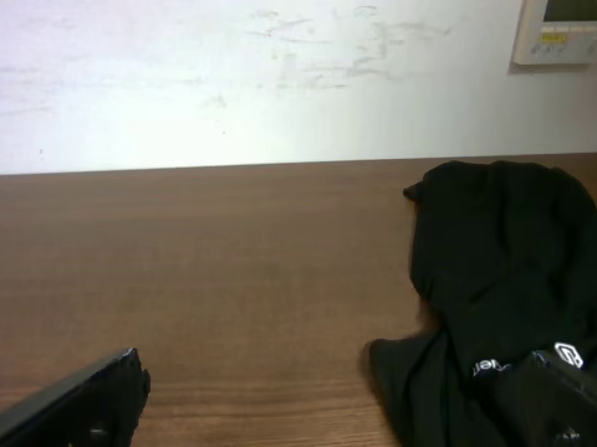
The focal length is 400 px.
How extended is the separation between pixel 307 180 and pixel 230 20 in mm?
229

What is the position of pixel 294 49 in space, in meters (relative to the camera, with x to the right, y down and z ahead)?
(-0.005, -0.234, 0.541)

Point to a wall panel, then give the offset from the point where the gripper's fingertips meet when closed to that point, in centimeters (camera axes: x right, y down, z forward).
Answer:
(571, 29), offset (36.9, -30.4, 42.7)

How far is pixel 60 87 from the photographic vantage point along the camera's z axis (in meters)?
0.56

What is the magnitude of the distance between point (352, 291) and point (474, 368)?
0.13 metres

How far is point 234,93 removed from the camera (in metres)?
0.57

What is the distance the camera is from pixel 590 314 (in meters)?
0.30

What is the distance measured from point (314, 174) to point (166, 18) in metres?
0.28

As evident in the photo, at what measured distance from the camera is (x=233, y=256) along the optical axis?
1.394ft

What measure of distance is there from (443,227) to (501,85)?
0.941 feet

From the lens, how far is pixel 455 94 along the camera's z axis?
1.893 feet

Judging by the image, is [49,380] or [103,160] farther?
[103,160]

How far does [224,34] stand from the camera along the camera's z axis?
0.53 m

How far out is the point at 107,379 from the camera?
0.08 metres

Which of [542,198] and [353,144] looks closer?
[542,198]

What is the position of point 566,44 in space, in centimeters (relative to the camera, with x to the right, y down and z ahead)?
(37.7, -25.3, 53.3)

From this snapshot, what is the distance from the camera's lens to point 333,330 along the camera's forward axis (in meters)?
0.33
